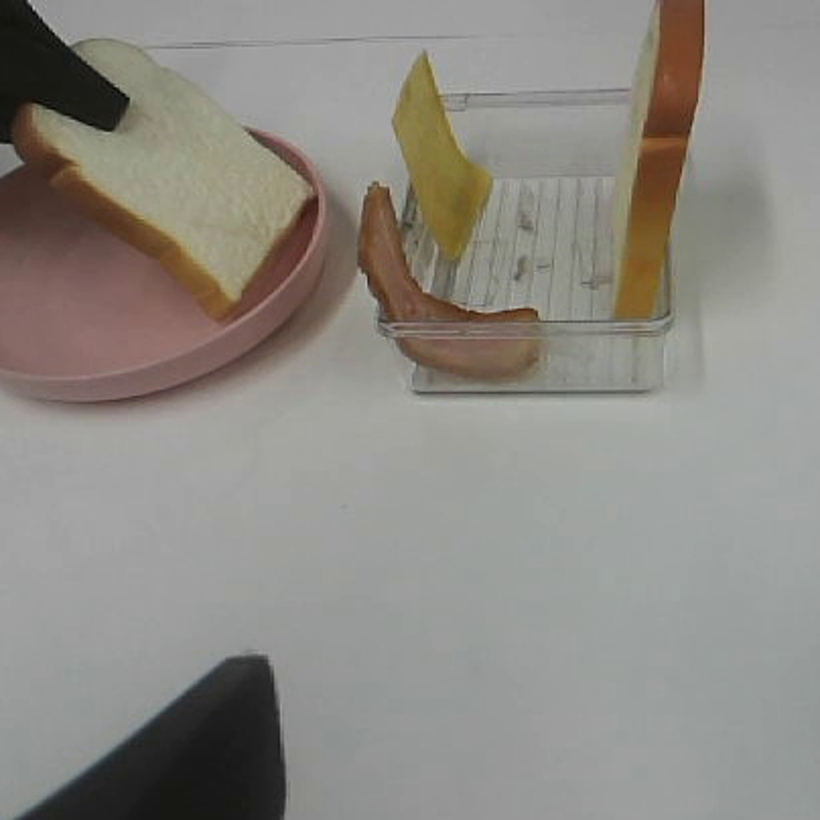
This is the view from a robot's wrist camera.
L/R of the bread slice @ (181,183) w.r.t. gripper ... left
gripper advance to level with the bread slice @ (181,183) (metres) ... 0.41
